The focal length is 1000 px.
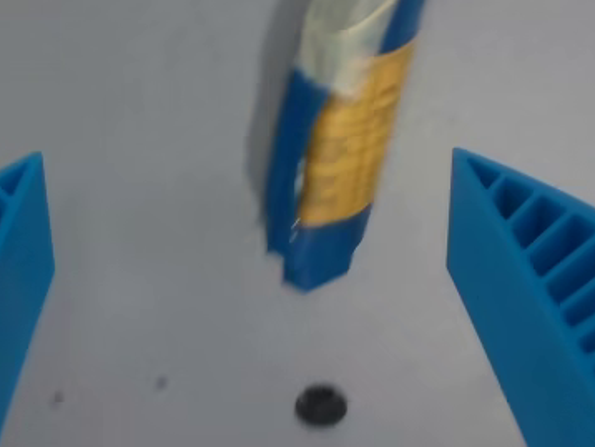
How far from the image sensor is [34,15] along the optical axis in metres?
0.287

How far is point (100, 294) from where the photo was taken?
1.076 ft

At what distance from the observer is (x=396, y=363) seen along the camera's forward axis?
1.134ft

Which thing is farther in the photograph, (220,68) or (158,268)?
(158,268)

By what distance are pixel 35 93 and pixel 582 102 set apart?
165 mm

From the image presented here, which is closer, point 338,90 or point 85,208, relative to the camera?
point 338,90

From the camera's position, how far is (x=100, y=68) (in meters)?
0.295

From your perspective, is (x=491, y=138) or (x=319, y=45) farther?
(x=491, y=138)

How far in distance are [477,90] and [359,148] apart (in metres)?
0.052

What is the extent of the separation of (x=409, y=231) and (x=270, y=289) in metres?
0.049

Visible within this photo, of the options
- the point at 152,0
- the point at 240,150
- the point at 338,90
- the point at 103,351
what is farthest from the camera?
the point at 103,351

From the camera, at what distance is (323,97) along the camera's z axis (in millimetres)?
265

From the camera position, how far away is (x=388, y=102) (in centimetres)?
27.7

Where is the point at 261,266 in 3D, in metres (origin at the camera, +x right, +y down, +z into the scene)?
(-0.012, 0.014, 0.327)

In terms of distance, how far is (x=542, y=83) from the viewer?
0.305 m

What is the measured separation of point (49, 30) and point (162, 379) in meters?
0.125

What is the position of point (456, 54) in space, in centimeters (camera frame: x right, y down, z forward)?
(4.7, -5.1, 30.0)

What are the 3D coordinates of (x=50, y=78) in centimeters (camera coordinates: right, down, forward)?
(-7.4, -4.3, 29.6)

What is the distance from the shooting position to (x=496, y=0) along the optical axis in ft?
0.963

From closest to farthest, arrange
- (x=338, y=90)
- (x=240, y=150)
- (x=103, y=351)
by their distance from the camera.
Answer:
(x=338, y=90) < (x=240, y=150) < (x=103, y=351)

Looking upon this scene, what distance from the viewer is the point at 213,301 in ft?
1.087

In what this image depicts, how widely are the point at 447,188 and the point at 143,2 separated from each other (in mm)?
111

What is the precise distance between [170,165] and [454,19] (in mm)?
96
